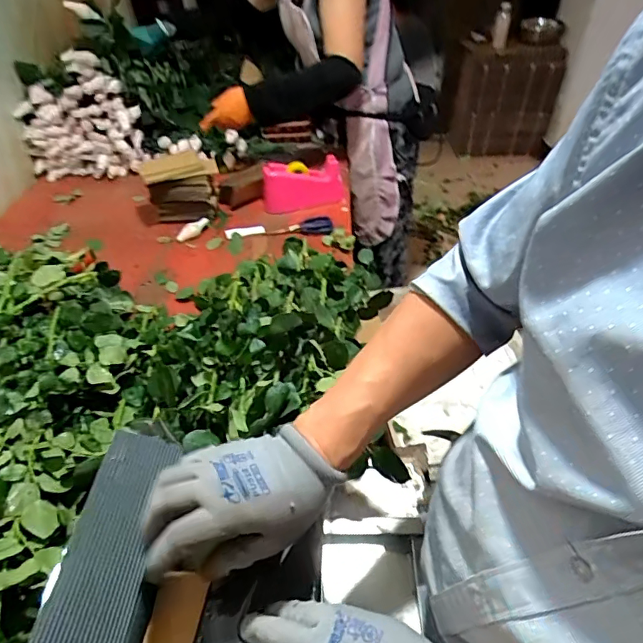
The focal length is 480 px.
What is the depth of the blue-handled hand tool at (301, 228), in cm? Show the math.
Edges: (224, 231), (333, 226)
Real span across the line of sight ≈ 26.0 cm
Apparent span = sqrt((333 - 224)^2 + (231 - 226)^2) = 109 px
Depth = focal length * real span / apparent span = 480 * 26.0 / 109 = 114.5 cm
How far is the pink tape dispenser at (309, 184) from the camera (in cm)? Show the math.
Edges: (263, 189), (343, 179)
Real span across the line of sight ≈ 20.5 cm
Apparent span = sqrt((343 - 263)^2 + (189 - 179)^2) = 81 px
Depth = focal length * real span / apparent span = 480 * 20.5 / 81 = 121.5 cm
